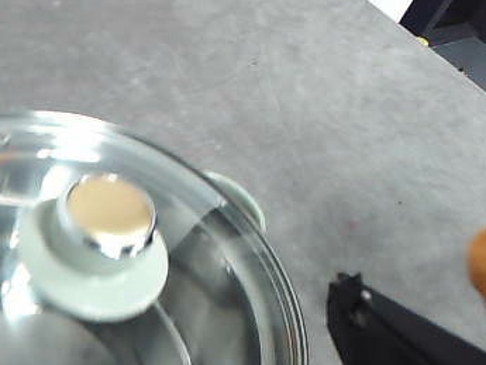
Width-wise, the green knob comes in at 2.3 inches.
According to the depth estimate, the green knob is 10.3 inches from the camera.
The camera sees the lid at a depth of 10.5 inches.
